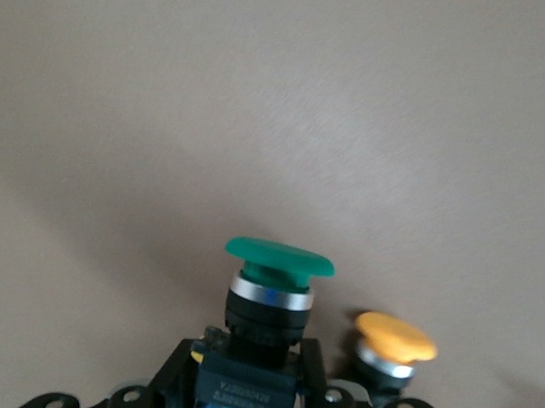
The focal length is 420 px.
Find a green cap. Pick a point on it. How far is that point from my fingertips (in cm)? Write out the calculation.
Where the fingertips would meet: at (250, 364), depth ≈ 16.4 cm
Green cap: at (277, 256), depth ≈ 13.8 cm
Forward = object depth − fingertip depth = 13.8 − 16.4 = -2.6 cm
Right of the fingertips ≈ 1.1 cm
Down from the fingertips ≈ -4.6 cm
Straight-line distance = √(forward² + right² + down²) = √((-2.6)² + 1.1² + (-4.6)²) = 5.4 cm
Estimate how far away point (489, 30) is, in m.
0.210
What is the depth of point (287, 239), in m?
0.218
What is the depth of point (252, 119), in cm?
21.5
